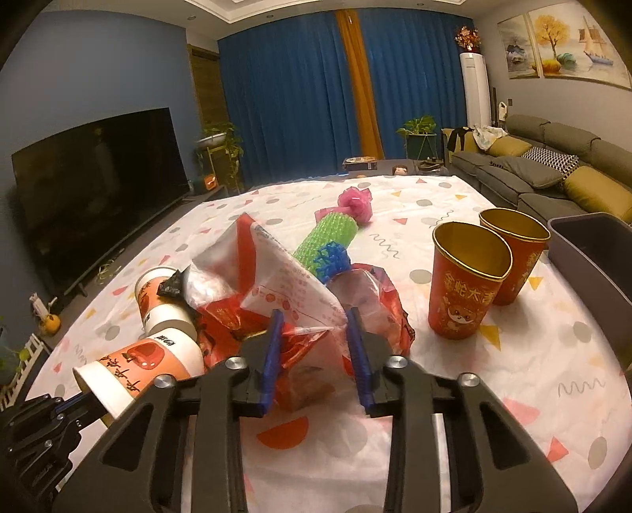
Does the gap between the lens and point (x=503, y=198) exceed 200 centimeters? no
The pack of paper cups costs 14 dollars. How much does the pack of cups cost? The pack of cups costs 14 dollars.
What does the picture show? A gripper reaches toward crumpled plastic packaging and paper cups on a patterned tablecloth in a living room with a sofa, a TV and blue curtains.
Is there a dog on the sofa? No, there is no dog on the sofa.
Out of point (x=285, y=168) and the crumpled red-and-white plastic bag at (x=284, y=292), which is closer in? the crumpled red-and-white plastic bag at (x=284, y=292)
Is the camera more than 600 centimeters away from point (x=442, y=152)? no
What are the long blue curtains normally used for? Covering windows and blocking light
